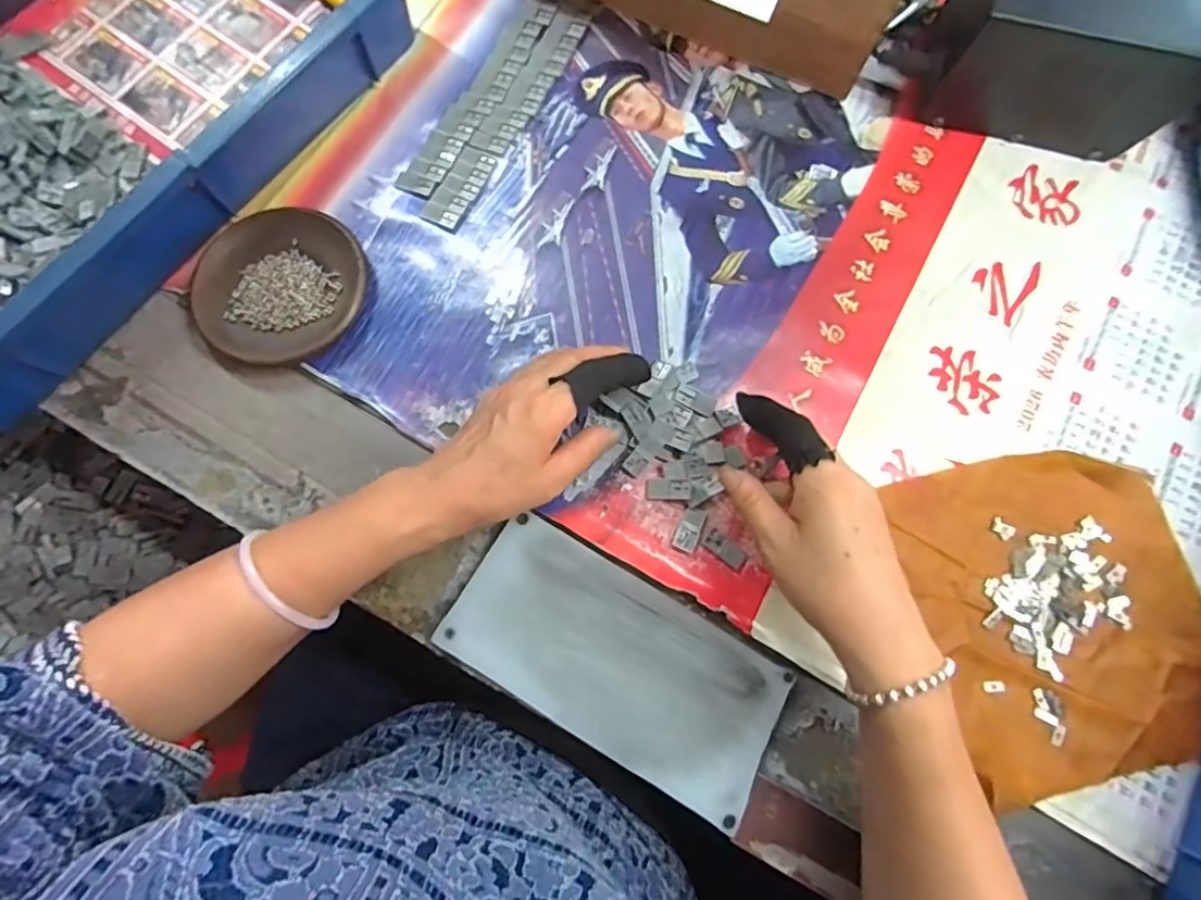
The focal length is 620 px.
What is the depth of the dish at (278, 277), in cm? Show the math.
Edges: (188, 287), (368, 287)
Physical size ≈ 12.4 cm
Size in pixels = 368 − 188 = 180 px
Depth = focal length × physical size ÷ size in pixels = 620 × 12.4 ÷ 180 = 42.7 cm
